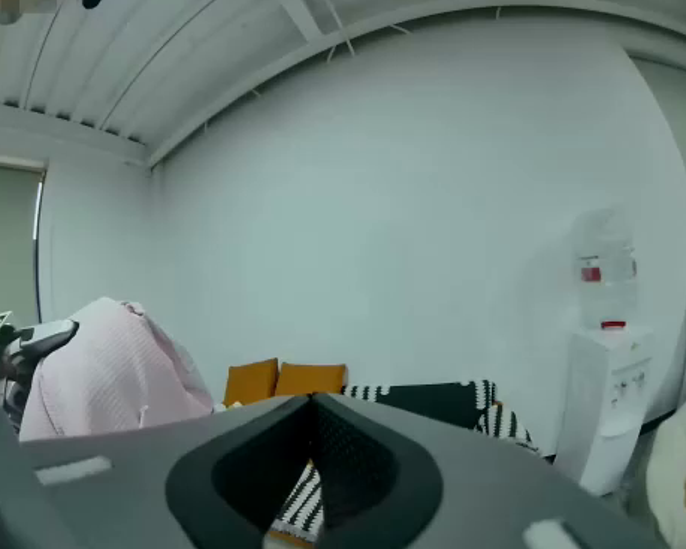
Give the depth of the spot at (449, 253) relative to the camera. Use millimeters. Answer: 1195
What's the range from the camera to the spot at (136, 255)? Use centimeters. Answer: 177.5
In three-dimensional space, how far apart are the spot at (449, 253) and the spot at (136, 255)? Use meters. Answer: 2.757
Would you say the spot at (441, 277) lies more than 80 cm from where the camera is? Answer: Yep.
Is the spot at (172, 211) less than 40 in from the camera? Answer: Nope.
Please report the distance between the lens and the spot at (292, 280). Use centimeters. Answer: 146.5
